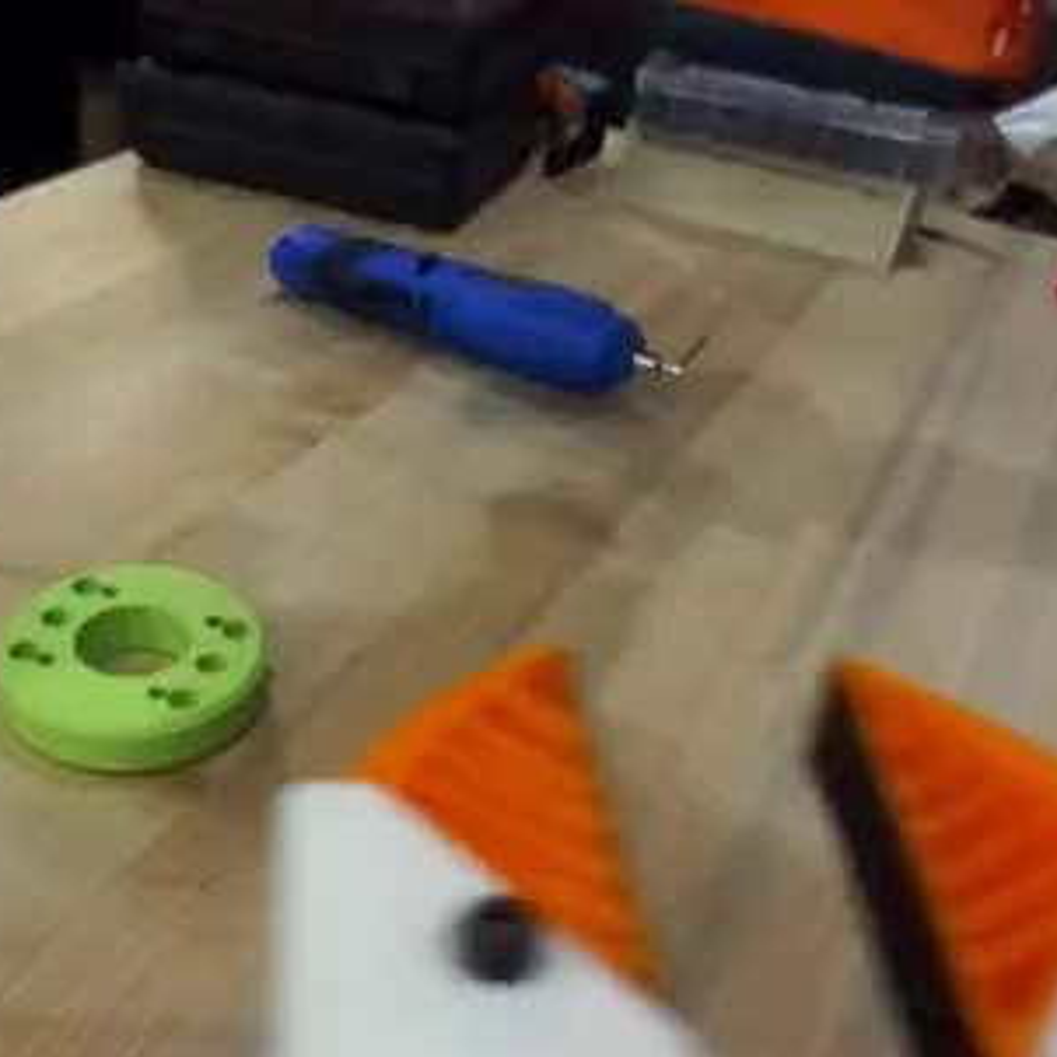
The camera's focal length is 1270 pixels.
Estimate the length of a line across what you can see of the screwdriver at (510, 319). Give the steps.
Real span ≈ 22.2 cm
Edges: (275, 241), (673, 374)
Span in the image = √((673 − 275)² + (374 − 241)²) = 420 px
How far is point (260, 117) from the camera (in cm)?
78.5
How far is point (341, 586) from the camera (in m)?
0.49
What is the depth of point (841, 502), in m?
0.57
